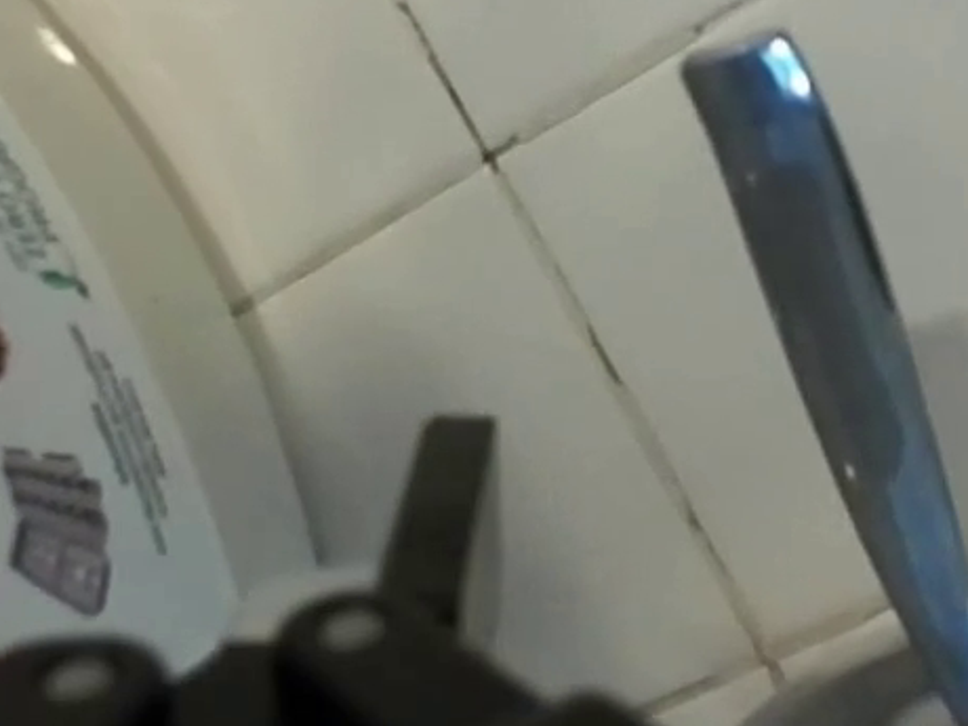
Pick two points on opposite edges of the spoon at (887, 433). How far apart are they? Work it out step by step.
True span: about 1.5 cm
Endpoints: (824, 457), (931, 418)
Span in pixels = sqrt((931 - 824)^2 + (457 - 418)^2) = 114 px
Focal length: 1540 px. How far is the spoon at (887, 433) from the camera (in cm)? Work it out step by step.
Depth = focal length * true span / span in pixels = 1540 * 1.5 / 114 = 20.3 cm
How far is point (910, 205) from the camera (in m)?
0.278
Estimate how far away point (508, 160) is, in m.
0.299
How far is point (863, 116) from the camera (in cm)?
27.8
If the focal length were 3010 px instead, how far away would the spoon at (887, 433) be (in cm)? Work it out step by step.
Depth = focal length * true span / span in pixels = 3010 * 1.5 / 114 = 39.6 cm
